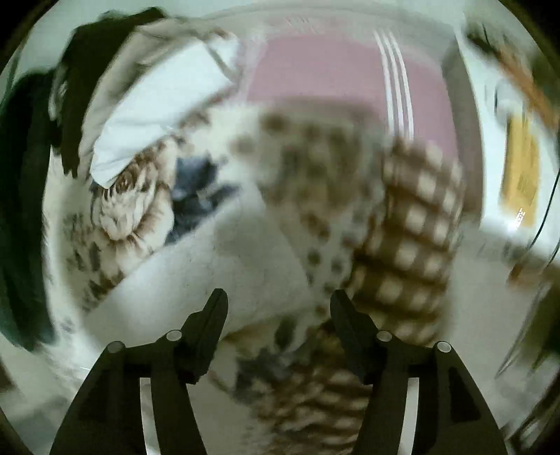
Q: Is pixel (x=289, y=132) in excess of 90 millimetres from the lens?
A: yes
Q: Depth of pixel (x=218, y=235) from the viewer? Reply in plain English.
A: That's 137 millimetres.
Q: Camera-wise, pixel (x=252, y=285) or pixel (x=354, y=348), which is closer? Reply in plain English.
A: Pixel (x=354, y=348), I think.
Q: How far into the scene is pixel (x=369, y=371), counting from the camera? Reply in plain English.
A: It's 61 millimetres away.
Q: How much distance separates the camera from pixel (x=169, y=91)? Reply in plain English.
A: Depth: 121 millimetres.
Q: Estimate how far from the lens pixel (x=245, y=230) is. Reply in plain English.
A: 132 millimetres, roughly.
